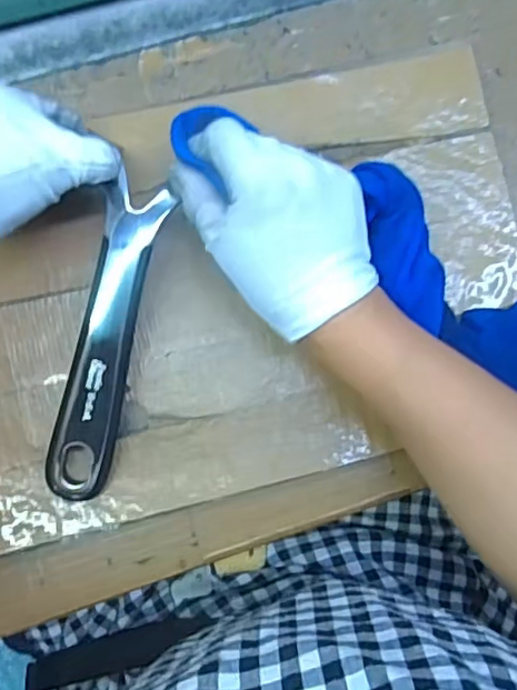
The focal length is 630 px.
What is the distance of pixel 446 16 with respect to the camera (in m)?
0.41

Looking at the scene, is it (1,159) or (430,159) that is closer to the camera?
(1,159)

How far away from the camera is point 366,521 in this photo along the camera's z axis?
429 millimetres

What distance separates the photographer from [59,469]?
363 millimetres

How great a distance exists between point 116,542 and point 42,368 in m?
0.11

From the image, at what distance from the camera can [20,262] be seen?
379 mm

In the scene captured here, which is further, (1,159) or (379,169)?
(379,169)

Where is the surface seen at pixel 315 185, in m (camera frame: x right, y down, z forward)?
(0.029, -0.081, 0.313)

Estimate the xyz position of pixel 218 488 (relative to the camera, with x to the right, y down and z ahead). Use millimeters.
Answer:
(-24, 85, 375)

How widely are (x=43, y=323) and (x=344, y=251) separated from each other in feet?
0.60

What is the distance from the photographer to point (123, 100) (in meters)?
0.40

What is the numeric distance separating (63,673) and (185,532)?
0.18 meters

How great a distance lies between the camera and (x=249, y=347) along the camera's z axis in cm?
38.5

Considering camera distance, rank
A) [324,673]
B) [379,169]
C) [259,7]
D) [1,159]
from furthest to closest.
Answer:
1. [259,7]
2. [379,169]
3. [1,159]
4. [324,673]

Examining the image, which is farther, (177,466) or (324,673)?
(177,466)

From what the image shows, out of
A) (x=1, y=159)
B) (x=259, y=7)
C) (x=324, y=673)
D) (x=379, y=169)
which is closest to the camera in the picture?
(x=324, y=673)

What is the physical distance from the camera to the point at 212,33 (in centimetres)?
40.1

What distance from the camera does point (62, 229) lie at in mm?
379

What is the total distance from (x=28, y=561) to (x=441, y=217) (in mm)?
326

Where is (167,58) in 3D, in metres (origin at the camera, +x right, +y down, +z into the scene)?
(-0.058, -0.183, 0.399)

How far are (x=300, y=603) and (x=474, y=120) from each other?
30.9 cm

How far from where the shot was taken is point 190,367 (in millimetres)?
382

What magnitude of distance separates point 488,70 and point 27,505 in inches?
15.66
